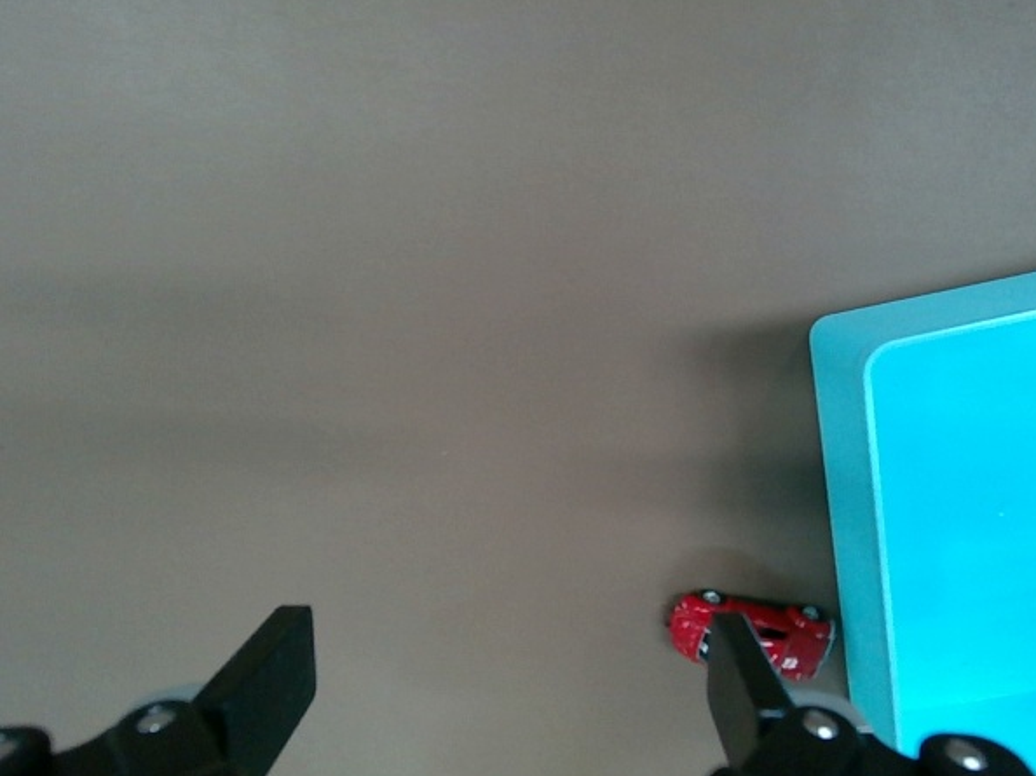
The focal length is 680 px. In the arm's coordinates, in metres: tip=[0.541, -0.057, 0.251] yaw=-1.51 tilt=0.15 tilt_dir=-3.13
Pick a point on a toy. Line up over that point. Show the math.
Toy: pixel (796, 633)
Going straight down, the gripper lands at: (543, 368)
Gap right in the image ≈ 0.163 m
Gap up in the image ≈ -0.173 m
Image right, in the arm's axes = (cos(yaw), sin(yaw)) = (cos(-1.51), sin(-1.51)) = (0.061, -0.998)
Image up, in the arm's axes = (-sin(yaw), cos(yaw)) = (0.998, 0.061)
Move = gap right * image right + gap up * image up = 0.163 * (0.061, -0.998) + (-0.173) * (0.998, 0.061) = (-0.163, -0.173) m
New position = tip + move = (0.541, -0.057) + (-0.163, -0.173) = (0.378, -0.230) m
Length of the move = sqrt((-0.163)^2 + (-0.173)^2) = 0.238 m
Lined up to begin with (within 0.02 m)? 0.238 >= 0.02, so no
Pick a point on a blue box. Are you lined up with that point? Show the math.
Blue box: pixel (967, 401)
Going straight down, the gripper lands at: (543, 368)
Gap right in the image ≈ 0.263 m
Gap up in the image ≈ -0.022 m
Image right, in the arm's axes = (cos(yaw), sin(yaw)) = (cos(-1.51), sin(-1.51)) = (0.061, -0.998)
Image up, in the arm's axes = (-sin(yaw), cos(yaw)) = (0.998, 0.061)
Move = gap right * image right + gap up * image up = 0.263 * (0.061, -0.998) + (-0.022) * (0.998, 0.061) = (-0.006, -0.264) m
New position = tip + move = (0.541, -0.057) + (-0.006, -0.264) = (0.535, -0.321) m
Length of the move = sqrt((-0.006)^2 + (-0.264)^2) = 0.264 m
Lined up (within 0.02 m)? 0.264 >= 0.02, so no
